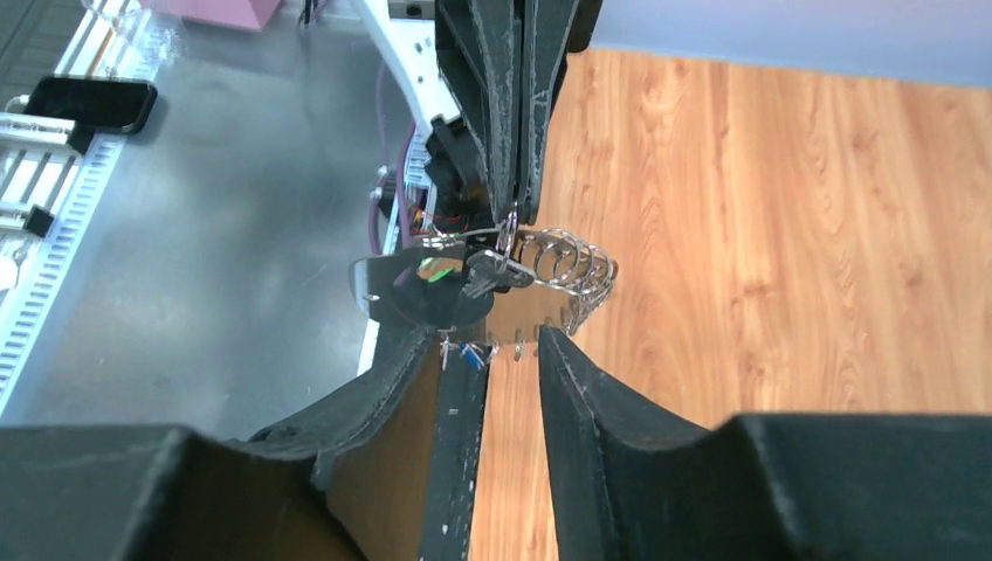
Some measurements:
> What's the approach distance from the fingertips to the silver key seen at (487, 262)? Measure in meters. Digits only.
0.032
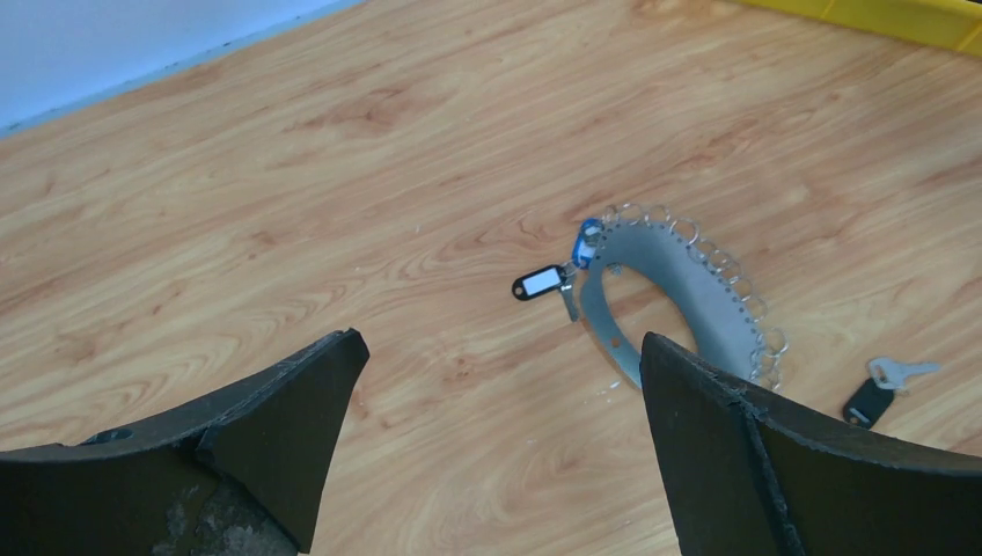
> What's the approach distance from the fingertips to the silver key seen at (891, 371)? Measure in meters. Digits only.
0.109
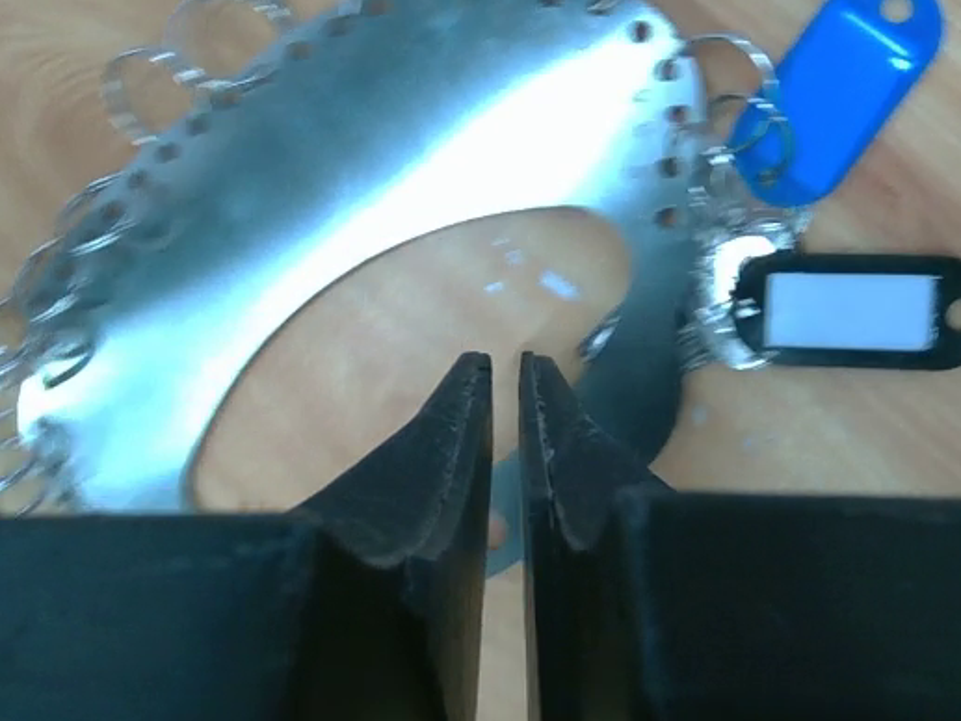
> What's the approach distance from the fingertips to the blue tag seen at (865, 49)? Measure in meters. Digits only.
0.045
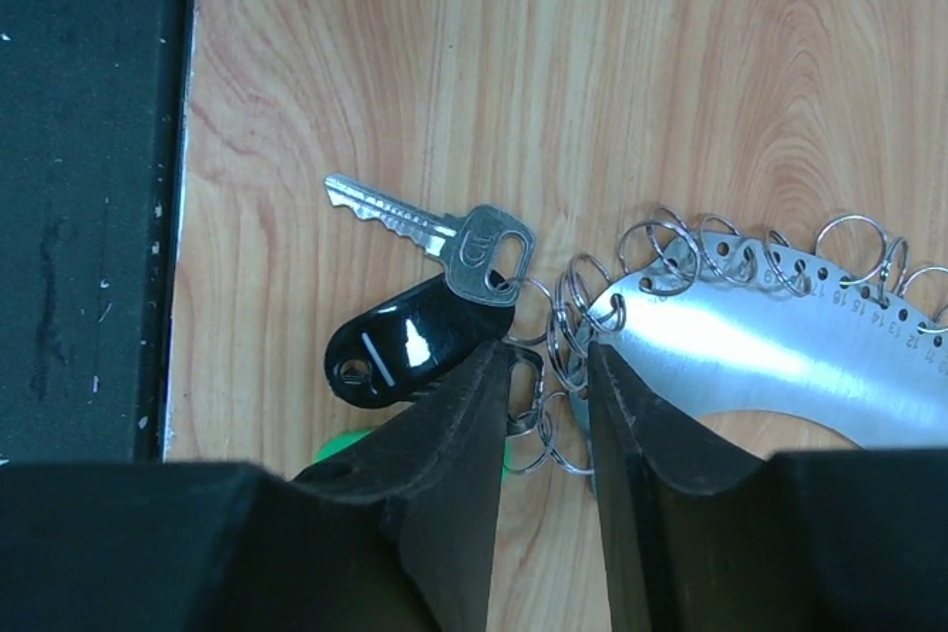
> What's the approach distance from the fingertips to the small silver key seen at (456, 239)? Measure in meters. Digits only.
0.024
